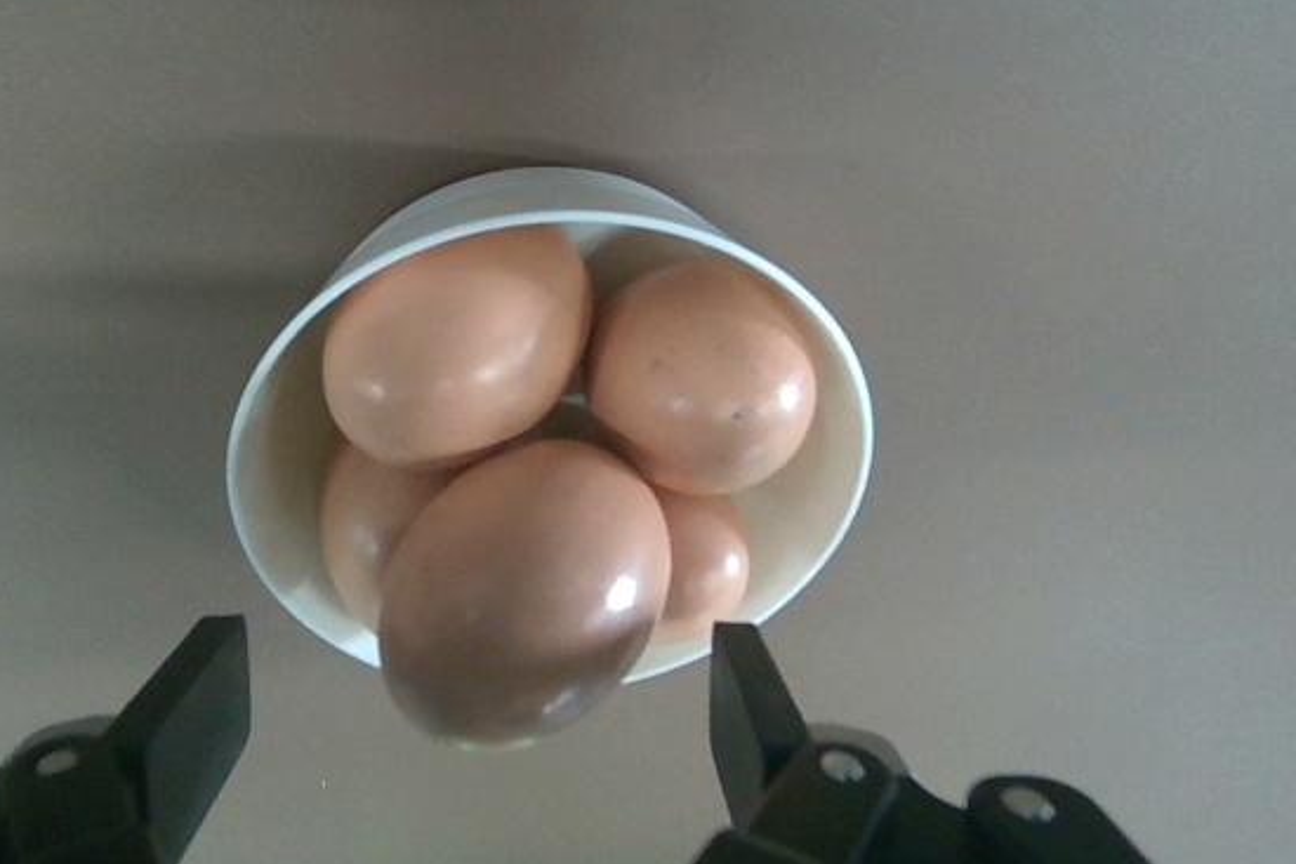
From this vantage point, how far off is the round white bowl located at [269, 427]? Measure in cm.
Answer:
16.4 centimetres
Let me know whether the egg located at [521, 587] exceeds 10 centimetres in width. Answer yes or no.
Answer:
no
